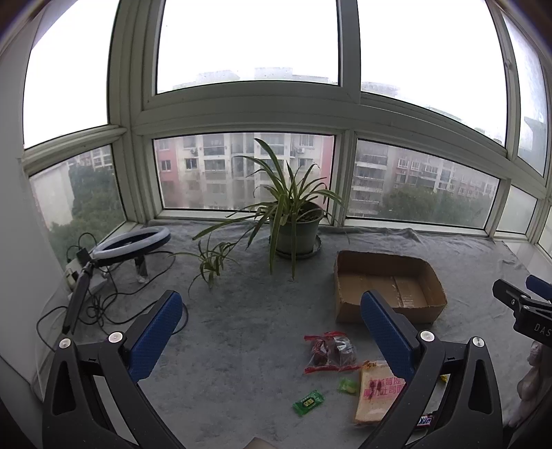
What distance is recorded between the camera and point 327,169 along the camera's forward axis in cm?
66.1

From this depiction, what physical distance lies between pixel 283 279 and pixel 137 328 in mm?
440

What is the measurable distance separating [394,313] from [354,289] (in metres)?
0.407

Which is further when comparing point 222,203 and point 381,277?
point 222,203

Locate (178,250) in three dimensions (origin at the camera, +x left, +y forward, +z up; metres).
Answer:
(0.275, 0.585, -0.061)

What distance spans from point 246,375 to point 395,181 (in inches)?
28.76

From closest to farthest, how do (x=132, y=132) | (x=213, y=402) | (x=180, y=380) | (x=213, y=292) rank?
(x=213, y=402)
(x=180, y=380)
(x=213, y=292)
(x=132, y=132)

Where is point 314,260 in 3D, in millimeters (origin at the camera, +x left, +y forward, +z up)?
(-115, 559, -84)

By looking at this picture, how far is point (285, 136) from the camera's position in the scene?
0.621 metres

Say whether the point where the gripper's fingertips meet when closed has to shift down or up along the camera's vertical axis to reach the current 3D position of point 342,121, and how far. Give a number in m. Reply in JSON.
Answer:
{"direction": "up", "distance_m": 0.339}

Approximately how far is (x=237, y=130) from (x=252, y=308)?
0.512 m

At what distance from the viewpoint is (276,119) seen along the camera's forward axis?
53.8cm

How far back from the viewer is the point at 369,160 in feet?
2.059

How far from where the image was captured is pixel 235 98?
1.683 feet

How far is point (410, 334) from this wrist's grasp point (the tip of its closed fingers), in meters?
0.087

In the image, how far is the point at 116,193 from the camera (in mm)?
621

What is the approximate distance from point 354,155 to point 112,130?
78.6cm

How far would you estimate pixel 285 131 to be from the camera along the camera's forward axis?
1.984ft

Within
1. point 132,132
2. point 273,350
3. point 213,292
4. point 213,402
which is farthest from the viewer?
point 132,132

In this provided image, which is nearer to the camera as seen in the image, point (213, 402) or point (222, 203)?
point (213, 402)

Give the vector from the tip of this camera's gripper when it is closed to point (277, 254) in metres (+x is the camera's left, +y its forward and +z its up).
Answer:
(-0.016, 0.448, -0.034)

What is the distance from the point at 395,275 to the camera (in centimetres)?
48.2

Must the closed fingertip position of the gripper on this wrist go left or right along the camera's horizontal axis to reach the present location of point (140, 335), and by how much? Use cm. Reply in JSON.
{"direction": "left", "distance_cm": 5.4}

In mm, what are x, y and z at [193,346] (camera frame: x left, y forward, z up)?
(143, 327, -214)

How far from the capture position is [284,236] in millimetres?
534

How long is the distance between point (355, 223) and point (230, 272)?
18.30 inches

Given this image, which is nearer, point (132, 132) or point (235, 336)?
point (235, 336)
